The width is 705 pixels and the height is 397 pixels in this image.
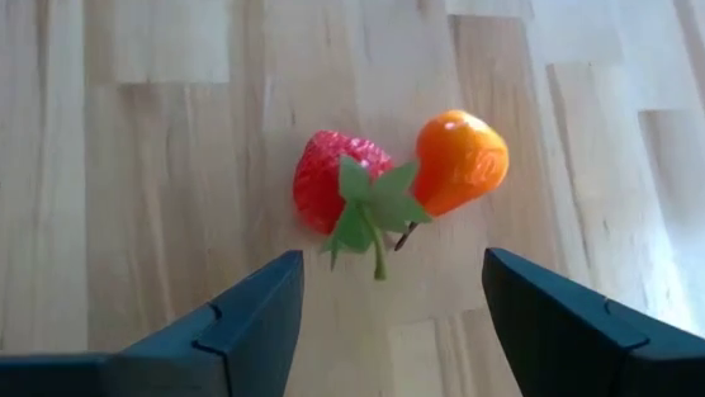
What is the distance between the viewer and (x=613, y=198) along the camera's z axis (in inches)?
6.82

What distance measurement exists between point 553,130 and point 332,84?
0.096 metres

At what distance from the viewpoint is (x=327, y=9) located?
0.505ft

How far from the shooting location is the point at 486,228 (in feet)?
0.507

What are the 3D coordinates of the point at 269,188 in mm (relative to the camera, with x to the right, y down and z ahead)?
(-27, -3, 136)

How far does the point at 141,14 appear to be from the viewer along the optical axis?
136 mm

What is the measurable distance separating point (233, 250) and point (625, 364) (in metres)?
0.106

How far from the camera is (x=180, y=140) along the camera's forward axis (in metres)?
0.132

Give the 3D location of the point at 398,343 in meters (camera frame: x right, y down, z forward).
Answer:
(0.016, 0.049, 0.138)

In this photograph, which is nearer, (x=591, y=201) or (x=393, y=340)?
(x=393, y=340)

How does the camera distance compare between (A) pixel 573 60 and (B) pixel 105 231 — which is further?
(A) pixel 573 60

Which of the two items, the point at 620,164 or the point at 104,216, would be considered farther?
the point at 620,164

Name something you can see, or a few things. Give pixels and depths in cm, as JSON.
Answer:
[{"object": "red strawberry", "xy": [335, 179], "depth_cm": 11.5}, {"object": "small orange fruit", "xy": [462, 160], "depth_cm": 12.8}]

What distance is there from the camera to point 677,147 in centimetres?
18.9

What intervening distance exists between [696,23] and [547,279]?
21.8 centimetres

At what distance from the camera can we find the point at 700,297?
6.92 inches

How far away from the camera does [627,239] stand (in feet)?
0.562

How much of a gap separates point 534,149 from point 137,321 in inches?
6.13
